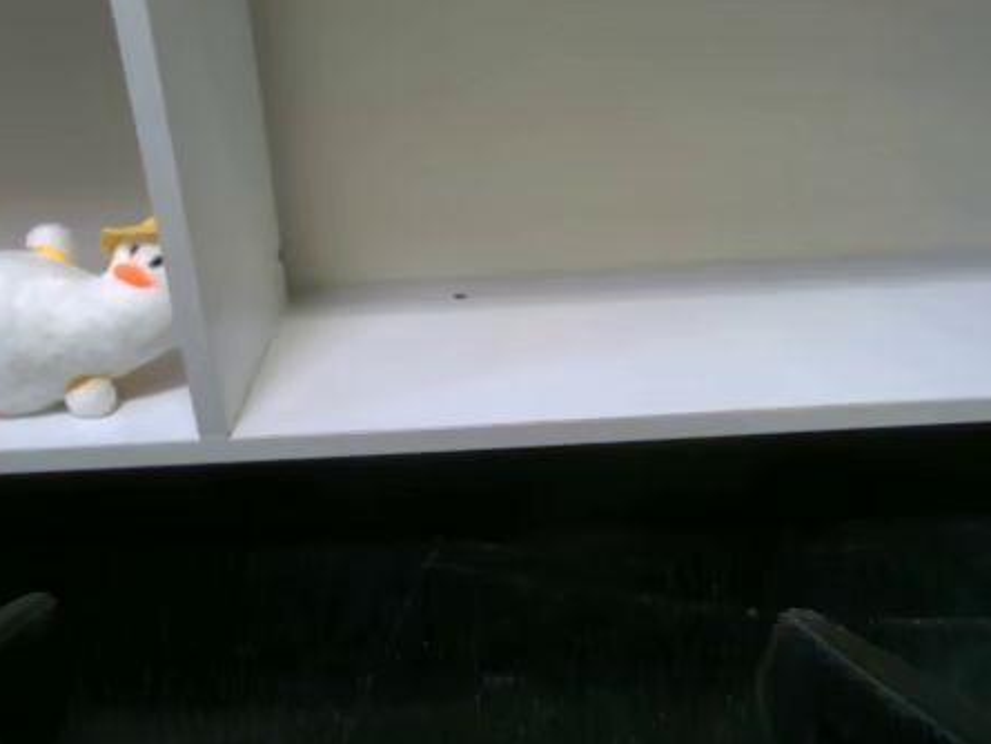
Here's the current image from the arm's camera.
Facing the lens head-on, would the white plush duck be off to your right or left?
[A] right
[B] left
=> A
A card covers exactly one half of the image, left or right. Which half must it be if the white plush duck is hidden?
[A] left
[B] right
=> A
